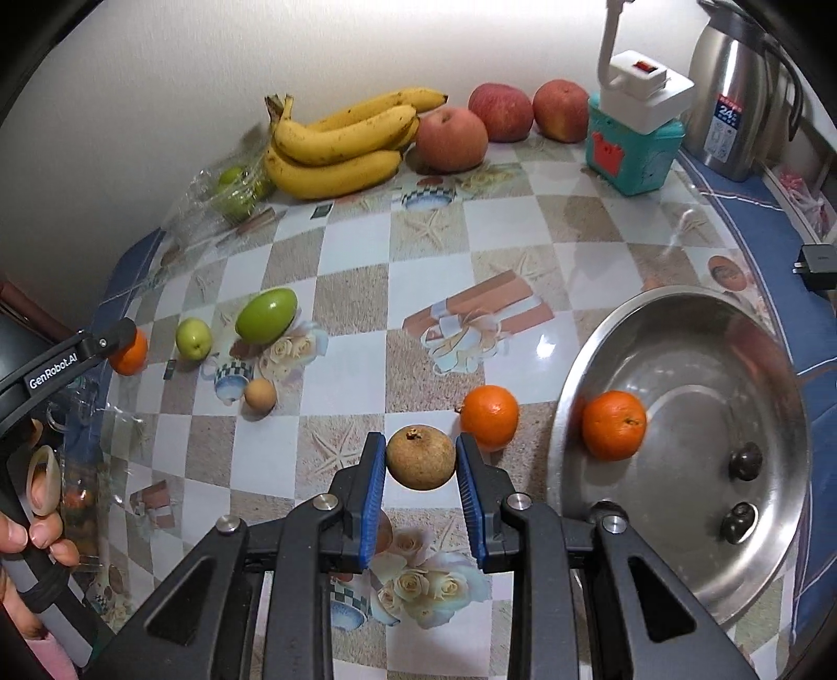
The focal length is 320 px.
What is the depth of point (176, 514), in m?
0.211
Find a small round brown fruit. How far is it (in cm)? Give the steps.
Pixel: (419, 452)
Endpoints: (420, 425), (420, 490)
Size in the image = 490 - 425 = 65 px
Real size: about 2.4 cm
Distance from the camera = focal length * real size / size in the image = 320 * 2.4 / 65 = 11.8 cm
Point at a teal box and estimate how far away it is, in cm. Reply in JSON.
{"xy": [634, 161], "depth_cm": 19.2}
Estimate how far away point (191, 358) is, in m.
0.250
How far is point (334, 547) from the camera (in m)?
0.066
